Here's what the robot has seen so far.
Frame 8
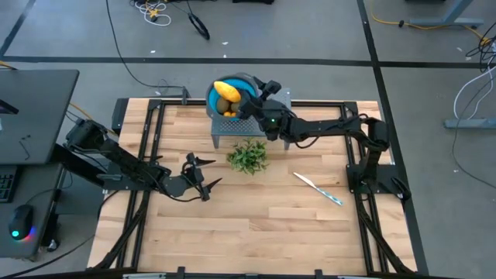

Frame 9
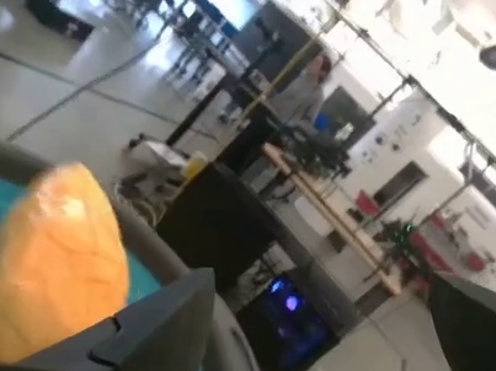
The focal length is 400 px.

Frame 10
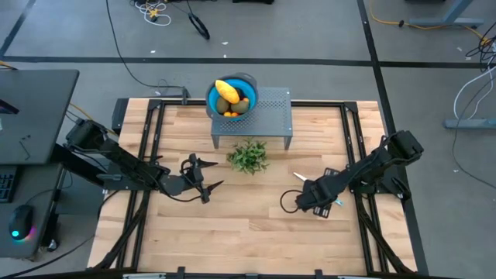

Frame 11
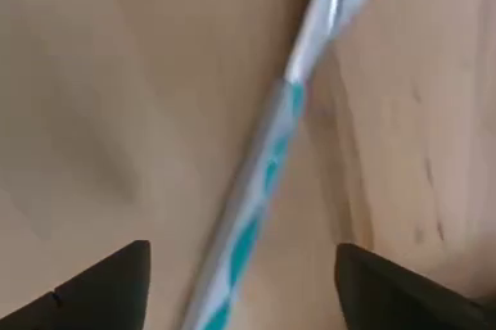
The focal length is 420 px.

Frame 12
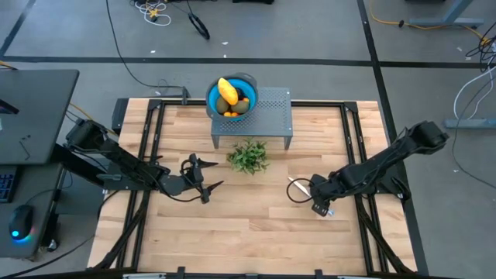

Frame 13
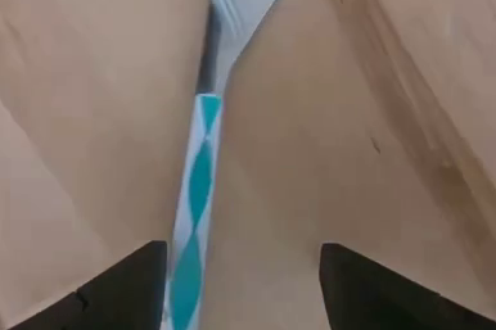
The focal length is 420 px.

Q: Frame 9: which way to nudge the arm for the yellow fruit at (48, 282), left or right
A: Left!
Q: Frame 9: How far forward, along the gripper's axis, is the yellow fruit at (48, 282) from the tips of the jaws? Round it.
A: The yellow fruit at (48, 282) is 2 centimeters ahead.
